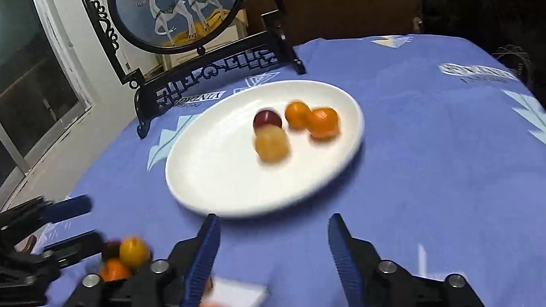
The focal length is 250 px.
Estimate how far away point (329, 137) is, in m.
0.29
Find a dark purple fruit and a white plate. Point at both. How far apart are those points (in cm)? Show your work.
Dark purple fruit: at (263, 118), depth ≈ 31.0 cm
White plate: at (214, 170), depth ≈ 31.8 cm
Offset in the image plane ≈ 9.4 cm
Depth offset = 31.8 − 31.0 = 0.8 cm
Straight-line distance = √(offset in the image plane² + depth offset²) = √(9.4² + 0.8²) = 9.4 cm
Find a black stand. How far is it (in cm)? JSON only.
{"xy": [265, 49], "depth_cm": 52.6}
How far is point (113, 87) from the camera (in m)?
1.22
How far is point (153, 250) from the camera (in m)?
0.25
